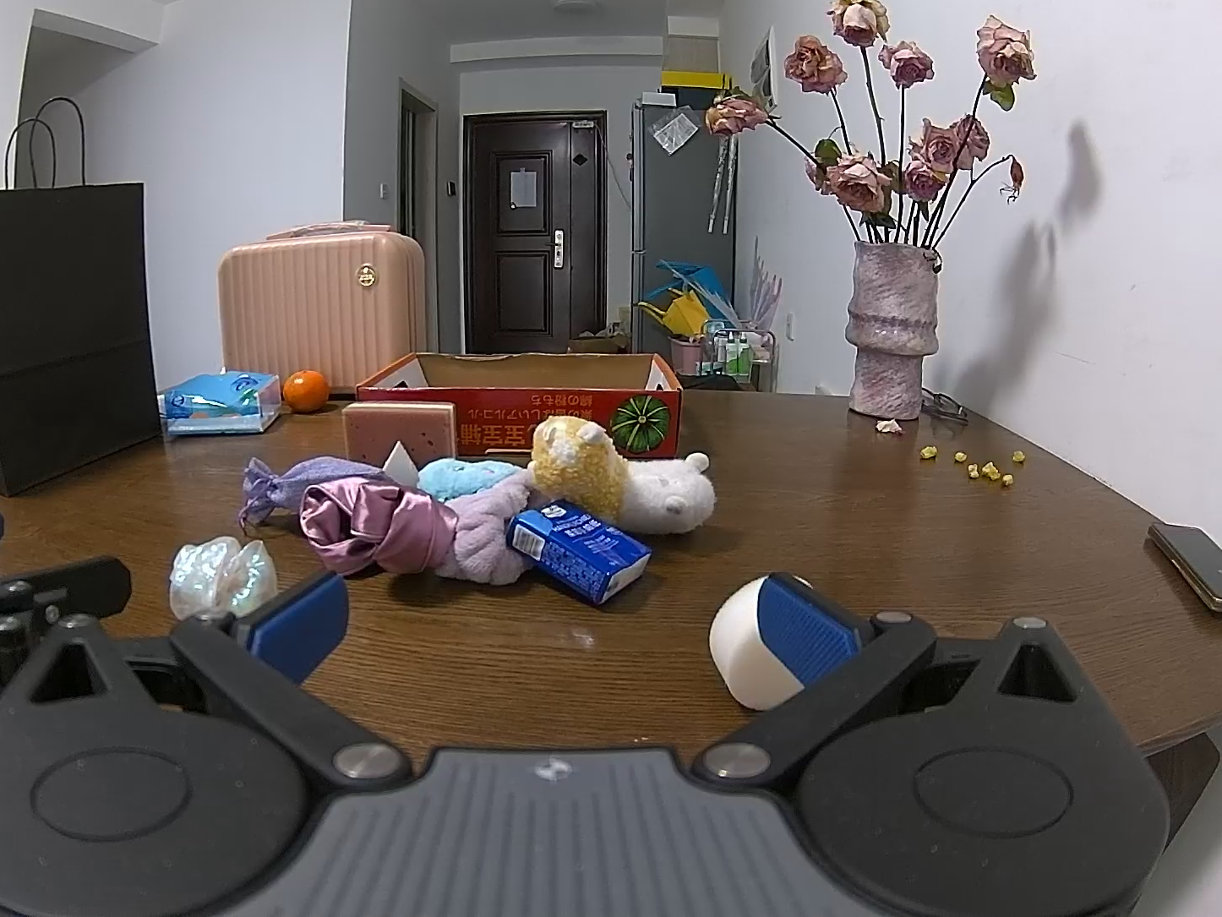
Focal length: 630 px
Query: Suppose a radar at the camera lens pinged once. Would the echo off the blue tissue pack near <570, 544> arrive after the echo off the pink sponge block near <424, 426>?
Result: no
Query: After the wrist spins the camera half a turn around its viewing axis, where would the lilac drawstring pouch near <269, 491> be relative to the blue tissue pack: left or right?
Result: right
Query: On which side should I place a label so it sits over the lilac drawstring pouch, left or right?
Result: left
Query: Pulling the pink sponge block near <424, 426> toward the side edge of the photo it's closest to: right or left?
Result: left
